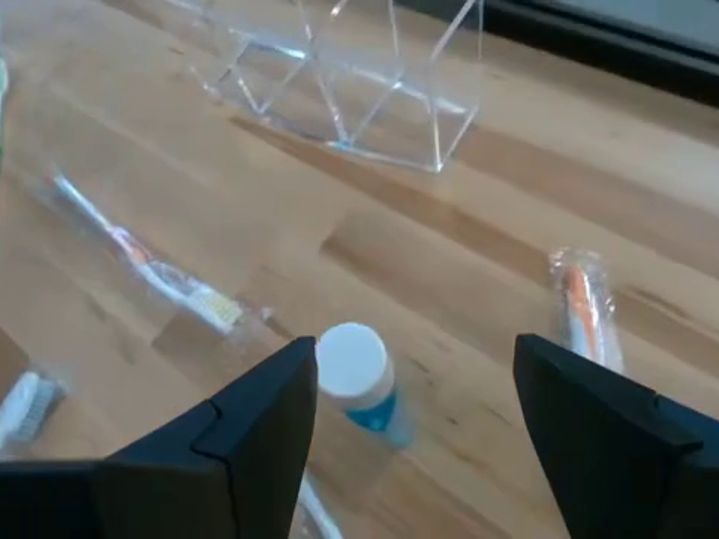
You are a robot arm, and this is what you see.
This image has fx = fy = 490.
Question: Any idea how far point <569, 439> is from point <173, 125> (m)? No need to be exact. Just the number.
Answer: 0.32

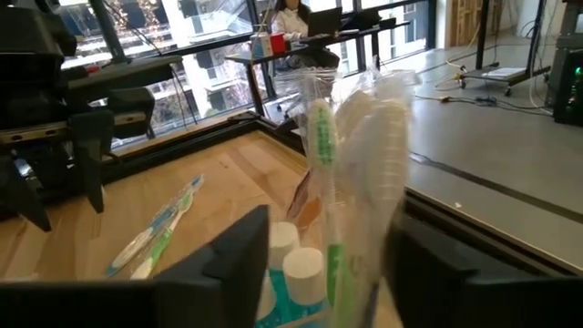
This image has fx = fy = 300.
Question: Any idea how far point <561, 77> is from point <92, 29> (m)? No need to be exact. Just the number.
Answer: 3.73

